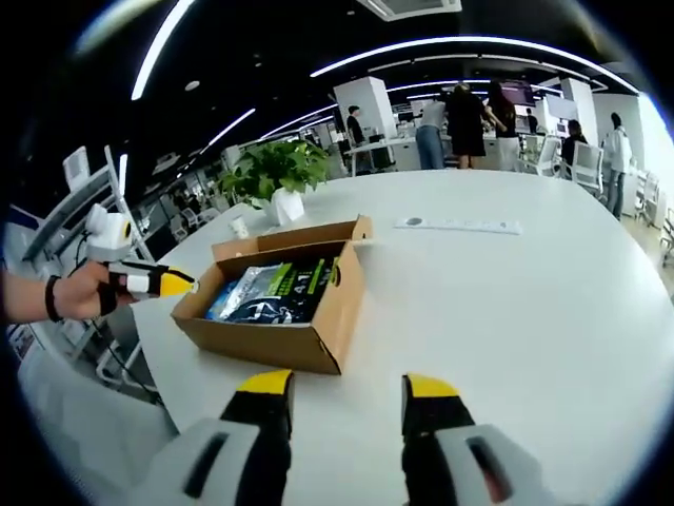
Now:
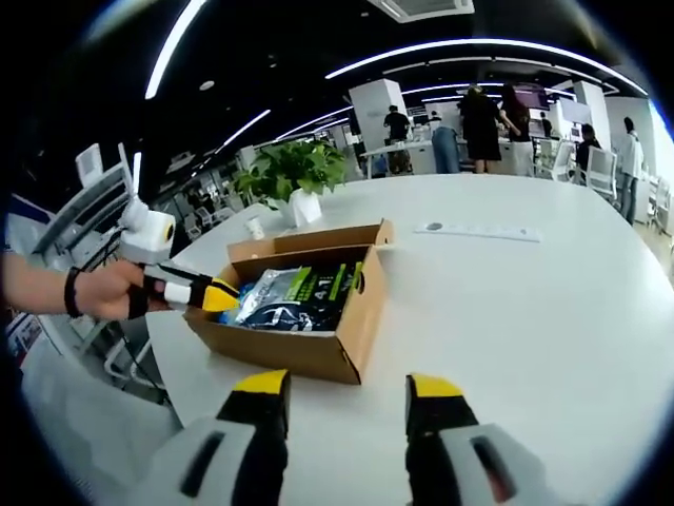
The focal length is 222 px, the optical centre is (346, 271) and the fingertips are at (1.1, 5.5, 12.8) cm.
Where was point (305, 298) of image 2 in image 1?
[286, 293]
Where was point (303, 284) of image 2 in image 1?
[284, 279]
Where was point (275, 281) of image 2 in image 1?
[257, 278]
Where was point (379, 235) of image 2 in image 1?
[356, 231]
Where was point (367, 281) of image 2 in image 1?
[342, 275]
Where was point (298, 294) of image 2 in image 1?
[279, 289]
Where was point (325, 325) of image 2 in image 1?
[304, 317]
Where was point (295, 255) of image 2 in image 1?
[276, 252]
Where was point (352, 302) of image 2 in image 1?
[327, 294]
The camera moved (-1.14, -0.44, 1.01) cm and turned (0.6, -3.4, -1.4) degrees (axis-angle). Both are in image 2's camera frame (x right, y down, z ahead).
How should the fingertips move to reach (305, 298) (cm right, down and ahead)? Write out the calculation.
In image 1: (286, 293)
Lens distortion: small
With the camera's turn undone = (286, 293) rotated by (-0.6, 3.4, 1.4) degrees = (299, 294)
Disparity in x = 299 - 305 = -6 px, too small to triangulate
Depth by eye: about 26.6 cm
Right of the camera: about -4.9 cm
Down from the camera: about 3.4 cm
Offset = (right, down, depth) - fingertips = (-4.9, 3.4, 26.6) - (1.1, 5.5, 12.8) = (-6.0, -2.1, 13.8) cm
Would closing now pinch that exact spot? no
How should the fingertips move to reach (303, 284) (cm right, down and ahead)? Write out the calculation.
In image 1: (284, 279)
Lens distortion: small
With the camera's turn undone = (284, 279) rotated by (-0.6, 3.4, 1.4) degrees = (298, 280)
Disparity in x = 298 - 303 = -5 px, too small to triangulate
Depth by eye: about 29.1 cm
Right of the camera = (x - centre x) * depth / focal length = (303 - 346) * 29.1 / 222 = -5.6 cm
Down from the camera = (y - centre y) * depth / focal length = (284 - 271) * 29.1 / 222 = 1.7 cm
Offset = (right, down, depth) - fingertips = (-5.6, 1.7, 29.1) - (1.1, 5.5, 12.8) = (-6.7, -3.8, 16.3) cm
Would closing now pinch that exact spot? no
